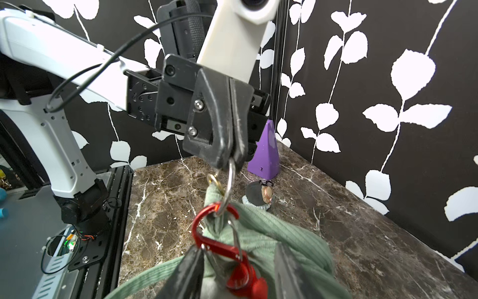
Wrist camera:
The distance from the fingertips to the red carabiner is 2 centimetres.
